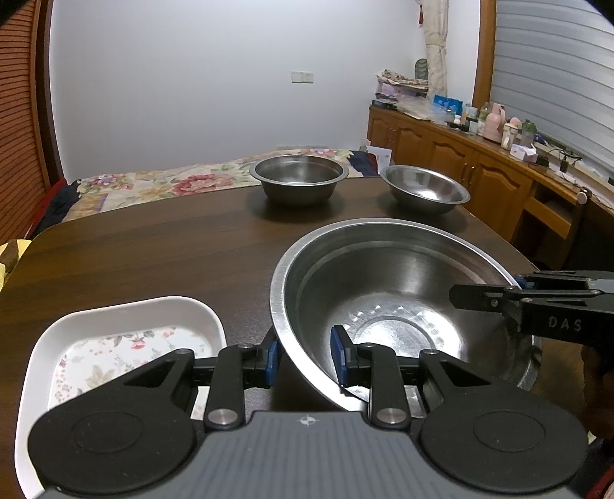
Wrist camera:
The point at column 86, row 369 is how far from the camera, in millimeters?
The camera sees the point at column 86, row 369 at a depth of 137 millimeters.
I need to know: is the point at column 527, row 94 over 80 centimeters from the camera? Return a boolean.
true
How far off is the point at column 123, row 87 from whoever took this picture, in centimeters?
The depth of the point at column 123, row 87 is 133.3 centimeters.
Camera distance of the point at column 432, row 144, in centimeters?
In camera coordinates, the point at column 432, row 144 has a depth of 147.4 centimeters.
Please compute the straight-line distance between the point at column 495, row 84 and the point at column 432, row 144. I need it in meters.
The actual distance between the point at column 495, row 84 and the point at column 432, row 144 is close to 0.702 meters.
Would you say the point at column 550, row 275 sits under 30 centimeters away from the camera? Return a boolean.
true
